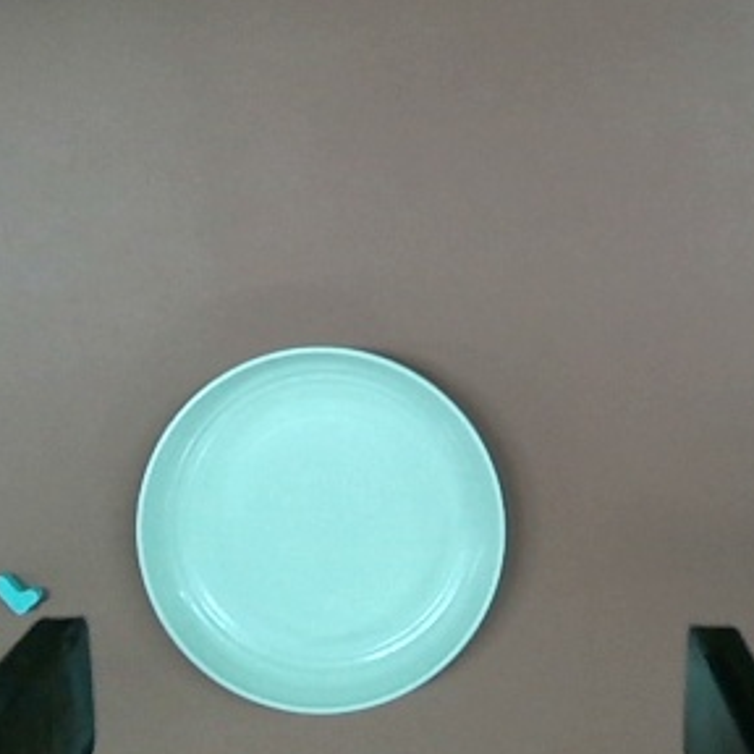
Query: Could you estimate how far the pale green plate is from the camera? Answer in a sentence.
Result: The pale green plate lies at roughly 56.5 cm from the camera.
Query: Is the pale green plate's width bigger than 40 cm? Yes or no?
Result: no
